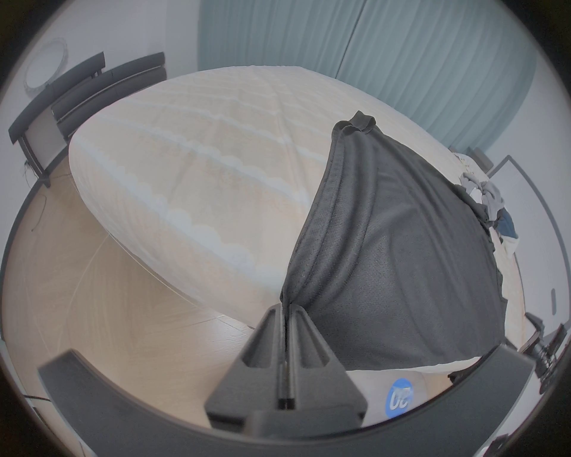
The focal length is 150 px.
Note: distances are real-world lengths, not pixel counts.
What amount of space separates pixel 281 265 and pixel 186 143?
174mm

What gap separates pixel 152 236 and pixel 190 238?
0.145 ft

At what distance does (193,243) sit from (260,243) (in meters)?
0.052

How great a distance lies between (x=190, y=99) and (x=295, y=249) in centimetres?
33.6

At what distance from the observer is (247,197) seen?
0.129m

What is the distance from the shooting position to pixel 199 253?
10.7cm

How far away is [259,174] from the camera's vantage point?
14.5cm

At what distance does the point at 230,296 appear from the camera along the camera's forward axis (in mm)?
108

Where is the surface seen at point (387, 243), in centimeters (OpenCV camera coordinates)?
(9.6, 1.4, 12.7)

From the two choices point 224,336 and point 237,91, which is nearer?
point 237,91

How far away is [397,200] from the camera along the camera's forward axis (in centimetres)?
15.8

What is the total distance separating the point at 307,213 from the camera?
0.133 meters

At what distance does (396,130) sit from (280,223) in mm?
542

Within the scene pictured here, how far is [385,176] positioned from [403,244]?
3.68 inches

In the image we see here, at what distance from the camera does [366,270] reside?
115mm

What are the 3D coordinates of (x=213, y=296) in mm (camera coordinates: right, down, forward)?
(-60, 57, 116)

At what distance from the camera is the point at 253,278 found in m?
0.105

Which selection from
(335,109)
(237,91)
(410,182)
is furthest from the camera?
(335,109)

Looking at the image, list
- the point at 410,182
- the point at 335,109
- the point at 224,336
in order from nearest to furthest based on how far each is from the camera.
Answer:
the point at 410,182
the point at 335,109
the point at 224,336

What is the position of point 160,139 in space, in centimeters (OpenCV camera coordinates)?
(-15.5, -11.3, 14.4)

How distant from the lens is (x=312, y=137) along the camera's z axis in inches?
7.95

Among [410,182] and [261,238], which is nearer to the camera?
[261,238]

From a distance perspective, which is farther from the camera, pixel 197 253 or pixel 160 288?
pixel 160 288
